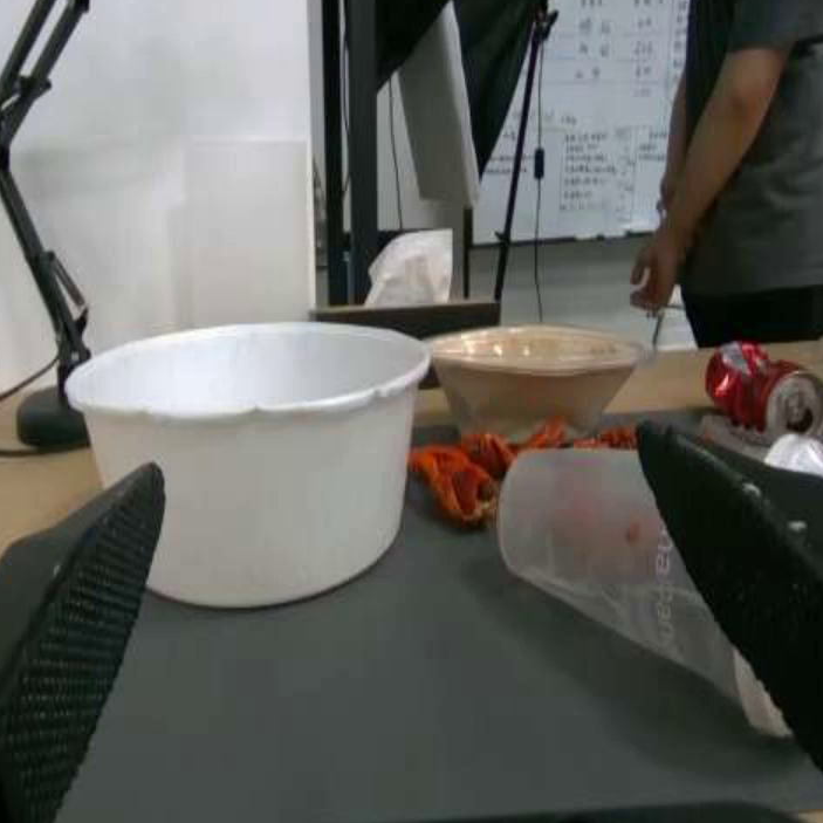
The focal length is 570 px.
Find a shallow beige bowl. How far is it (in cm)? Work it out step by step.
Pixel: (511, 378)
Edge pixels: (444, 388), (628, 375)
Apparent span = √((628 - 444)² + (388 - 375)²) = 184 px
Real span ≈ 14.9 cm
Distance = focal length × real span / apparent span = 570 × 14.9 / 184 = 46.2 cm
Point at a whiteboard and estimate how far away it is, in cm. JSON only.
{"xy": [616, 45], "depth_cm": 226.1}
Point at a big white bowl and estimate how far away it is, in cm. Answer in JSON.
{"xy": [273, 425], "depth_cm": 27.7}
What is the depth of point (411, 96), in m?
1.401
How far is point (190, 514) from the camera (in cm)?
29.3
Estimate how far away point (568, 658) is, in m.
0.273
